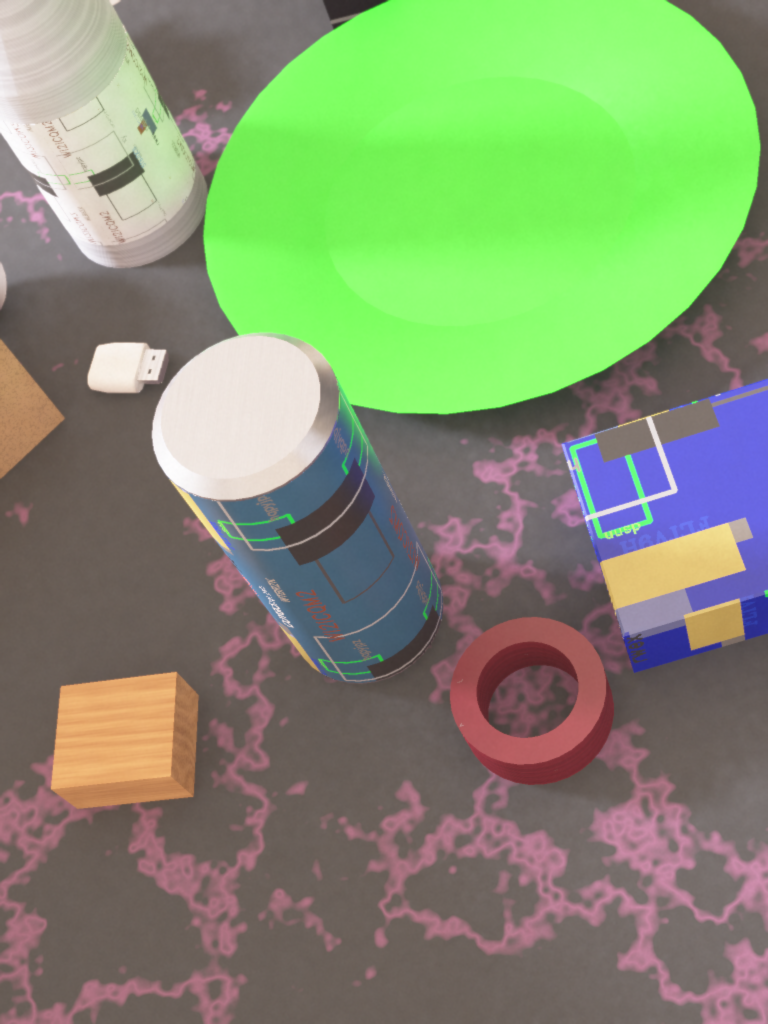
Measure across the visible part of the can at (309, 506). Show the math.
True size: about 5.1 cm
Endpoints: (224, 550), (383, 470)
Size in pixels = sqrt((383 - 224)^2 + (550 - 470)^2) = 178 px
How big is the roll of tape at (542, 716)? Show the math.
True size: about 5.2 cm
Endpoints: (492, 627), (575, 773)
Size in pixels = sqrt((575 - 492)^2 + (773 - 627)^2) = 168 px
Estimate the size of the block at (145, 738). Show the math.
True size: about 4.6 cm
Endpoints: (55, 748), (196, 733)
Size in pixels = sqrt((196 - 55)^2 + (748 - 733)^2) = 142 px
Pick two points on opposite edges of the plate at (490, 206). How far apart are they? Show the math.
True size: about 21.2 cm
Endpoints: (206, 206), (749, 206)
Size in pixels = 749 - 206 = 543 px
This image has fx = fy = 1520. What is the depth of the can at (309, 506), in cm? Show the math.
Distance from the camera = focal length * true size / size in pixels = 1520 * 5.1 / 178 = 43.6 cm
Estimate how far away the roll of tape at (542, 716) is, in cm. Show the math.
Distance from the camera = focal length * true size / size in pixels = 1520 * 5.2 / 168 = 47.0 cm
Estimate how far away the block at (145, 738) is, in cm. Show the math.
Distance from the camera = focal length * true size / size in pixels = 1520 * 4.6 / 142 = 49.2 cm
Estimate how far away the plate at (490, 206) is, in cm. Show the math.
Distance from the camera = focal length * true size / size in pixels = 1520 * 21.2 / 543 = 59.3 cm
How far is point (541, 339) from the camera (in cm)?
54.2
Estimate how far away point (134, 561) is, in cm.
55.4
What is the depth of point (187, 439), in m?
0.40
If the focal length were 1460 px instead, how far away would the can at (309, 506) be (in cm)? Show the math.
Distance from the camera = focal length * true size / size in pixels = 1460 * 5.1 / 178 = 41.8 cm
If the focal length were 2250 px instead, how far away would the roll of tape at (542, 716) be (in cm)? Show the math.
Distance from the camera = focal length * true size / size in pixels = 2250 * 5.2 / 168 = 69.6 cm
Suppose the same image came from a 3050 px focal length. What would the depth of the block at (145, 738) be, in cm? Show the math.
Distance from the camera = focal length * true size / size in pixels = 3050 * 4.6 / 142 = 98.8 cm
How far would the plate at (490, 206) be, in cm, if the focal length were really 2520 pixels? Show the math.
Distance from the camera = focal length * true size / size in pixels = 2520 * 21.2 / 543 = 98.4 cm
